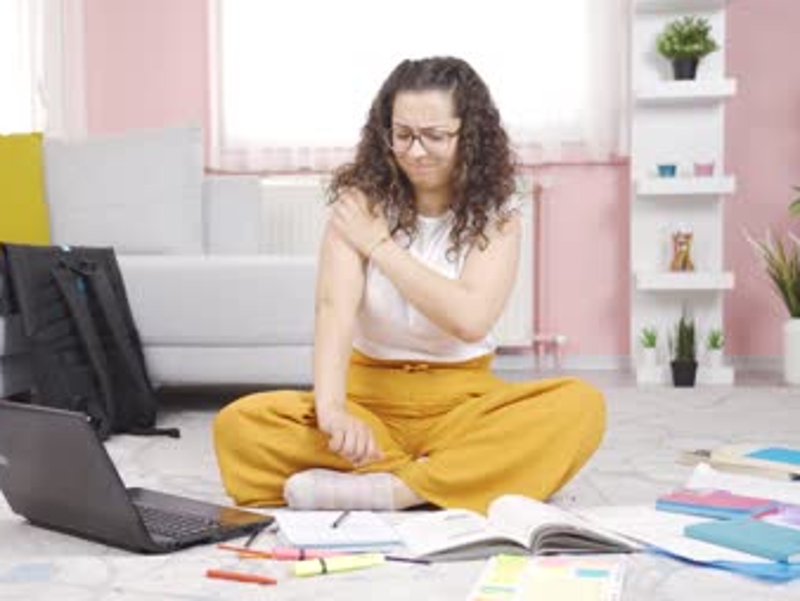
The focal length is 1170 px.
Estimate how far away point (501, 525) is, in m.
1.594
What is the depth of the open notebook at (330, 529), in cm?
169.2
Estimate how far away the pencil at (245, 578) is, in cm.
152.1
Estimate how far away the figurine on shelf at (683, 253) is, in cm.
403.5
